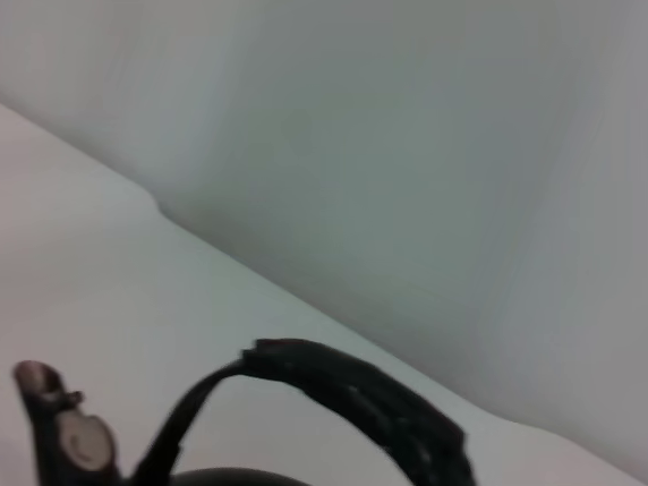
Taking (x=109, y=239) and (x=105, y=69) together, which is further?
(x=105, y=69)

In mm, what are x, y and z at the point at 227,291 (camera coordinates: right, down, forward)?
(-72, 36, 508)

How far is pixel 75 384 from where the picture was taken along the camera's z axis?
1.229ft

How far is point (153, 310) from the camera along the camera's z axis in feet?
1.50

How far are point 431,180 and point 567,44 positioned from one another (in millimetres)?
125

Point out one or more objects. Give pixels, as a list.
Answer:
- handle arch (355, 399)

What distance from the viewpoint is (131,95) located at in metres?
0.64

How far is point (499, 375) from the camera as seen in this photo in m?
0.49

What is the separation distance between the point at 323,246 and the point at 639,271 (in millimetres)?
231

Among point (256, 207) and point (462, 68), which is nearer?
point (462, 68)

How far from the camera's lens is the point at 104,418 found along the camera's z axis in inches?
14.06

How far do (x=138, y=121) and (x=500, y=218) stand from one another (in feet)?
1.15

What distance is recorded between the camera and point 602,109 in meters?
0.42

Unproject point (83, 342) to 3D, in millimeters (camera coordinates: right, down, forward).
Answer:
(-142, 59, 408)

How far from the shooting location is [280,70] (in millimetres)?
542

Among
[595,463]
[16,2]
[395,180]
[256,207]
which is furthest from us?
[16,2]

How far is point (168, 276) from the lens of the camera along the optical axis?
0.50 meters

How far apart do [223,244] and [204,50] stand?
16.5 centimetres
